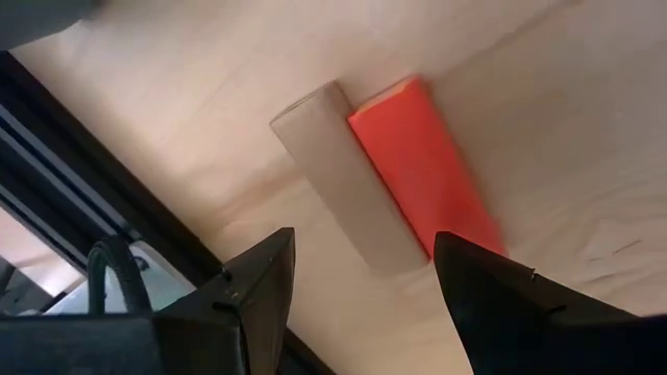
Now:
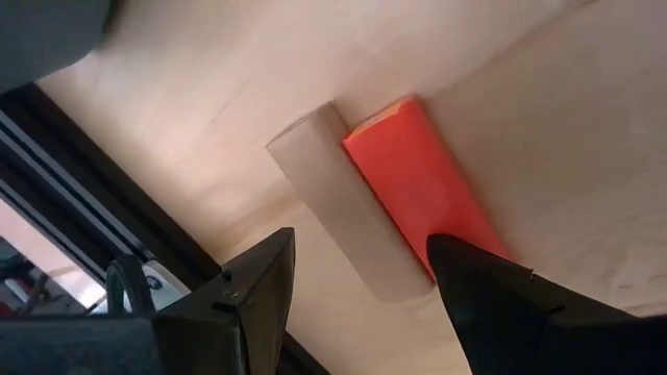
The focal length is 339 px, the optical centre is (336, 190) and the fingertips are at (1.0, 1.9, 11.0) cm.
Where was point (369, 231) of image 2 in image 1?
[370, 207]
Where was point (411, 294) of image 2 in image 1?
[406, 269]
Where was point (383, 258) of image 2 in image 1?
[382, 233]
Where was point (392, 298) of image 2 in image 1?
[387, 274]
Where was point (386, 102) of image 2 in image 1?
[390, 82]
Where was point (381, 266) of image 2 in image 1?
[381, 240]
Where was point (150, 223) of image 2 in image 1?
[138, 205]
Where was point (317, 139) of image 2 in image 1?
[323, 116]
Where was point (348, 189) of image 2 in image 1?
[352, 166]
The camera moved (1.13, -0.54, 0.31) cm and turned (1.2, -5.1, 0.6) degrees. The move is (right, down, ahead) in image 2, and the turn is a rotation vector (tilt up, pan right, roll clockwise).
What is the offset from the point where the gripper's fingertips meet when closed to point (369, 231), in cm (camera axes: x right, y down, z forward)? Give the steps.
In image 1: (370, 207)
Lens distortion: small
With the camera's turn undone = (370, 207) rotated by (-1.2, 5.1, -0.6) degrees = (401, 214)
Parallax in x = 401 - 369 = 32 px
Pixels from centre = 401 - 336 = 65 px
Depth = (focal length * move right - pixels from centre * move ahead) / parallax = (339 * 1.13 - 65 * 0.31) / 32 = (383.07 - 20.15) / 32 = 362.92 / 32 = 11.3 cm
Right of the camera = (x - centre x) * depth / focal length = (369 - 336) * 11.3 / 339 = 1.1 cm
Down from the camera = (y - centre y) * depth / focal length = (231 - 190) * 11.3 / 339 = 1.4 cm
From the fingertips = (right, down, depth) - fingertips = (1.1, 1.4, 11.3) - (1.0, 1.9, 11.0) = (0.1, -0.5, 0.3) cm
Between the fingers? maybe
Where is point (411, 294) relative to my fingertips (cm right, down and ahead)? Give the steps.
In image 1: (406, 269)
Lens distortion: small
With the camera's turn undone = (406, 269) rotated by (-1.2, 5.1, -0.6) degrees = (439, 278)
Parallax in x = 439 - 411 = 28 px
Pixels from centre = 439 - 336 = 103 px
Depth = (focal length * move right - pixels from centre * move ahead) / parallax = (339 * 1.13 - 103 * 0.31) / 28 = (383.07 - 31.93) / 28 = 351.14 / 28 = 12.5 cm
Right of the camera = (x - centre x) * depth / focal length = (411 - 336) * 12.5 / 339 = 2.8 cm
Down from the camera = (y - centre y) * depth / focal length = (294 - 190) * 12.5 / 339 = 3.8 cm
From the fingertips = (right, down, depth) - fingertips = (2.8, 3.8, 12.5) - (1.0, 1.9, 11.0) = (1.8, 1.9, 1.5) cm
Between the fingers? no
